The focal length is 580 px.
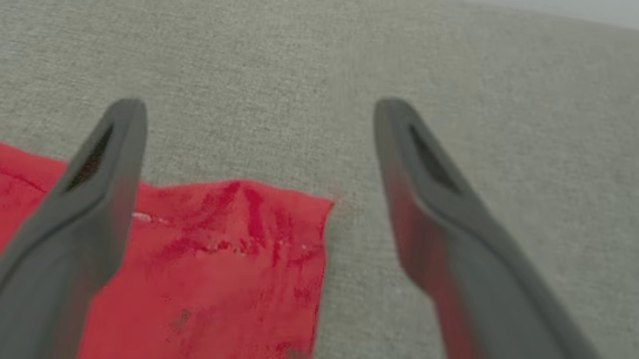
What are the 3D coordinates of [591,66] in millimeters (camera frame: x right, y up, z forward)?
(152, 65, 334)

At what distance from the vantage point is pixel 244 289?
0.662 feet

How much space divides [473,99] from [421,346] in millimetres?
136

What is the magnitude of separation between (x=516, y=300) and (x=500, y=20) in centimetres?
31.5

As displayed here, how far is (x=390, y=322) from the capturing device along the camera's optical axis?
0.21 metres

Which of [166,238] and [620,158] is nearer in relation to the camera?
[166,238]

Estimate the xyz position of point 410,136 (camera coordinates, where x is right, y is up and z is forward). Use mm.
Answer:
(15, 7, 98)

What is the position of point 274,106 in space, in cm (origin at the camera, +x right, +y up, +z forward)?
(-2.1, 3.4, 26.2)

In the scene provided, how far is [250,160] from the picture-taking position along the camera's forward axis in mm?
239

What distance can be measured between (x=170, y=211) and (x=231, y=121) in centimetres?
5.7

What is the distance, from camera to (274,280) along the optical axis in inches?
8.03

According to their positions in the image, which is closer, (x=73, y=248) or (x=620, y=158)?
(x=73, y=248)

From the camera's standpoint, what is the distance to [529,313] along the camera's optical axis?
0.07m

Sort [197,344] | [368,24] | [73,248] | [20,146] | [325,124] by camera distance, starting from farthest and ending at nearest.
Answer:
[368,24] > [325,124] > [20,146] > [197,344] > [73,248]

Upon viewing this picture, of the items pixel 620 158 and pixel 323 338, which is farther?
pixel 620 158

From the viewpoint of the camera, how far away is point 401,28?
0.33 meters

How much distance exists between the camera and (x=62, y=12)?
28.3 centimetres

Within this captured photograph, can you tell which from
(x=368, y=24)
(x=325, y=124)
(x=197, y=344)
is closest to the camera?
(x=197, y=344)

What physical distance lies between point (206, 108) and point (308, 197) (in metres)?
0.07

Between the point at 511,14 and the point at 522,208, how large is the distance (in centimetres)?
16.6

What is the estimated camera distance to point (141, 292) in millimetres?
193

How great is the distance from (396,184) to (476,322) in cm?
2.7

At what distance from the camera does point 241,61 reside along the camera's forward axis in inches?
11.00
